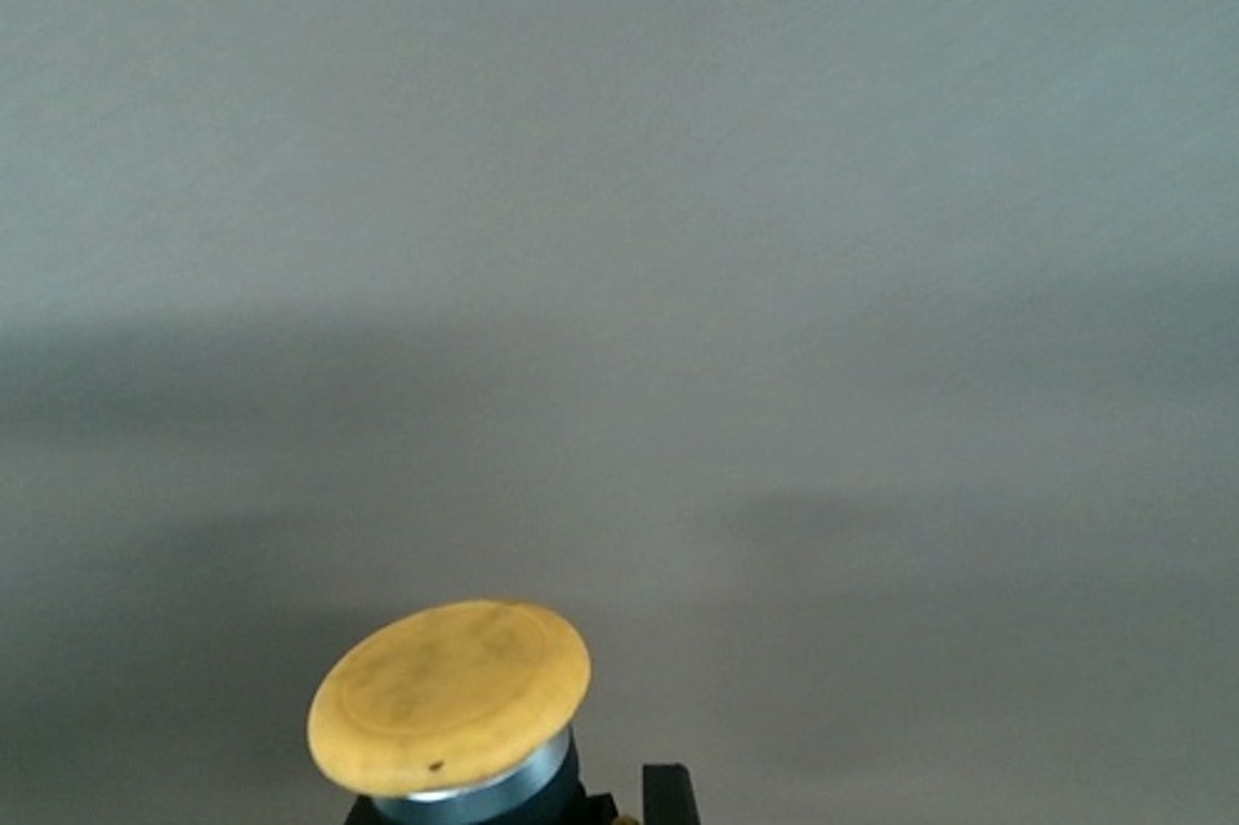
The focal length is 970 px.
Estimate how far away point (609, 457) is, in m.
0.264
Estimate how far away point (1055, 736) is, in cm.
27.9
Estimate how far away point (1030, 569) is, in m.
0.268
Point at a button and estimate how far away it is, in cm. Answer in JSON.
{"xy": [454, 704], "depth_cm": 12.8}
